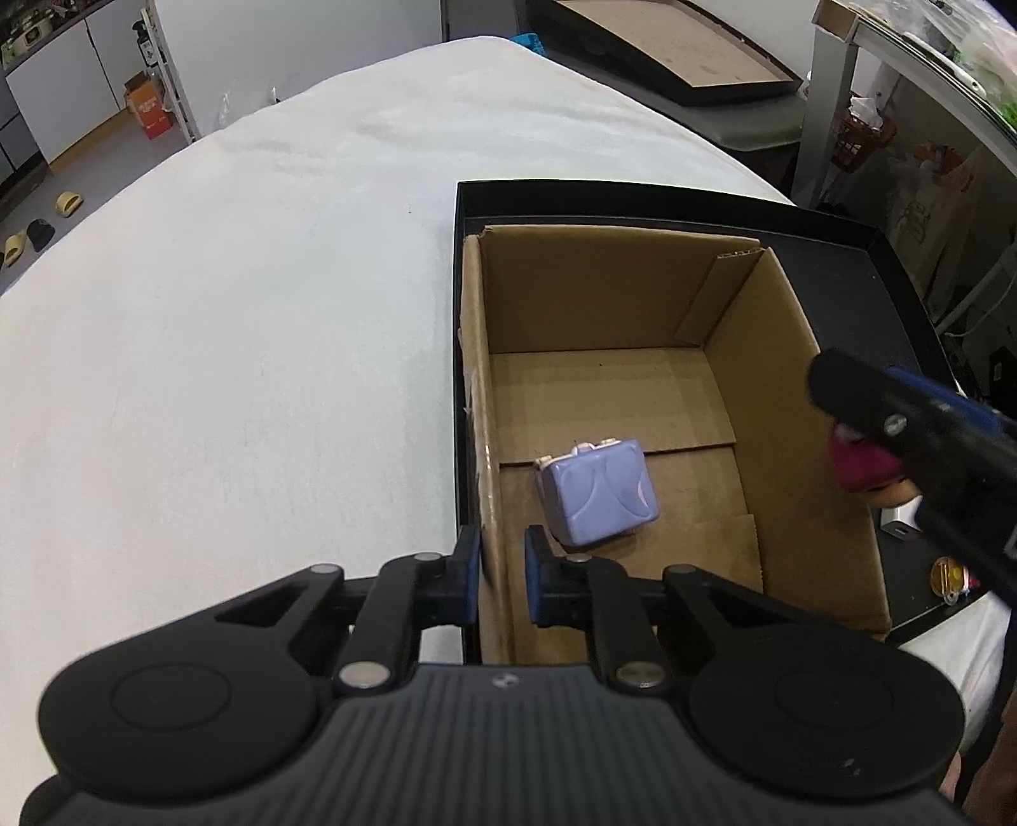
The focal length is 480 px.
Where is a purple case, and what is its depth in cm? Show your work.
Pixel: (595, 492)
Endpoints: (581, 444), (609, 536)
Size in pixels = sqrt((609 - 581)^2 + (536 - 444)^2) = 96 px
True size ≈ 4.1 cm
Distance = focal length * true size / size in pixels = 480 * 4.1 / 96 = 20.5 cm
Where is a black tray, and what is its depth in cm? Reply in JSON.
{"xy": [856, 293], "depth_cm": 32.1}
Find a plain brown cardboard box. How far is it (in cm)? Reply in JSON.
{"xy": [679, 342], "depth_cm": 26.8}
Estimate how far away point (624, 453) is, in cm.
19.9
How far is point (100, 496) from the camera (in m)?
0.23
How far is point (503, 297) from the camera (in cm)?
22.7
